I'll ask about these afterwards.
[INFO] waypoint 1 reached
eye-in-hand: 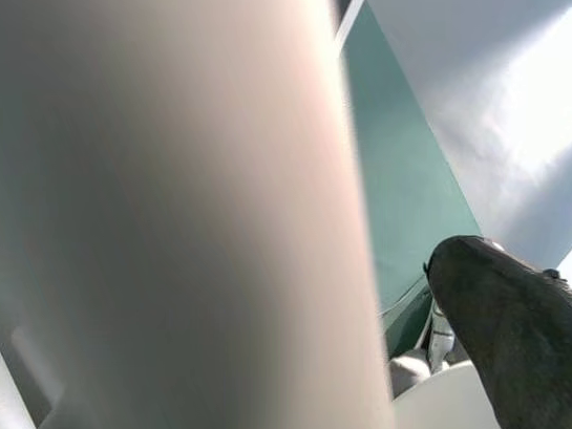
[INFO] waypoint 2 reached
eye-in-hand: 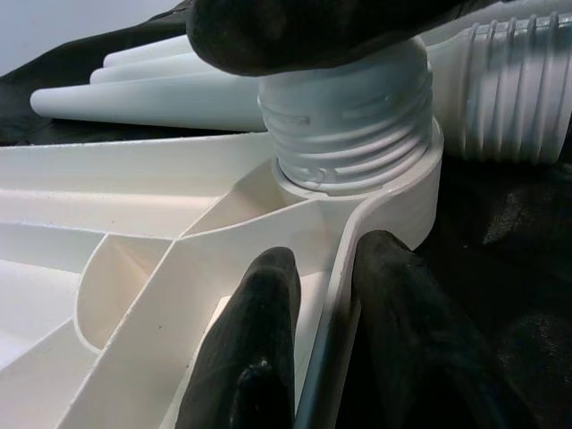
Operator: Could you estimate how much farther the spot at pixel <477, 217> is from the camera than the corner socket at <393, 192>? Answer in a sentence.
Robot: It's 2.6 cm deeper.
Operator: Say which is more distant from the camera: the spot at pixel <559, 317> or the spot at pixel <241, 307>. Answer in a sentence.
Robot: The spot at pixel <559, 317> is deeper.
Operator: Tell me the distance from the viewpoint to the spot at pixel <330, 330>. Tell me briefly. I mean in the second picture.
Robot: Around 8.4 cm.
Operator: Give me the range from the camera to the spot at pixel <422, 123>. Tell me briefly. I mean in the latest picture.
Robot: 10.4 cm.
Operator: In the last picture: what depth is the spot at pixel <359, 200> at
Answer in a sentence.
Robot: That's 10.4 cm.
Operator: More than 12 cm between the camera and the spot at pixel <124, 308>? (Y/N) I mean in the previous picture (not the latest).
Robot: N
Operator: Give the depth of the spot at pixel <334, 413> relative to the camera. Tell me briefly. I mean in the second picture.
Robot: Depth: 7.9 cm.
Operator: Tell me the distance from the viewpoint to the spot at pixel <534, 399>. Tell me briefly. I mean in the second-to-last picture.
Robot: Looks like 6.3 cm.
